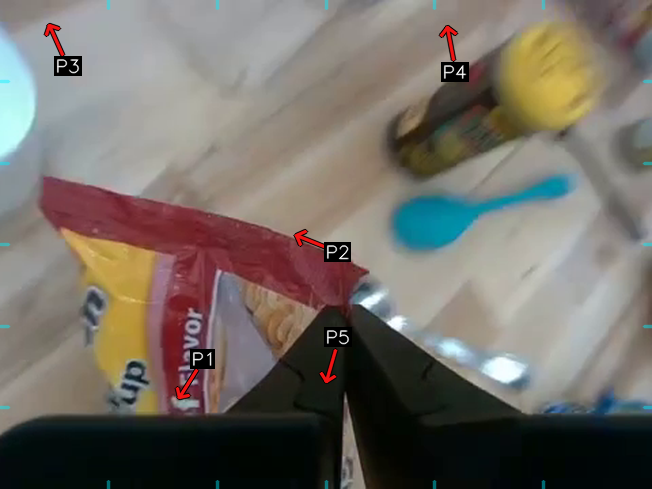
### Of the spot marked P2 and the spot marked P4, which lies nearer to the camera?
spot marked P2

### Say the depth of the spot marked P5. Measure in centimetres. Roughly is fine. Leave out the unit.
7

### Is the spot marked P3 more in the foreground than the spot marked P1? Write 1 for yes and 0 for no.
0

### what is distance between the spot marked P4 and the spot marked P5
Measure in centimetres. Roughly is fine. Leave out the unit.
33

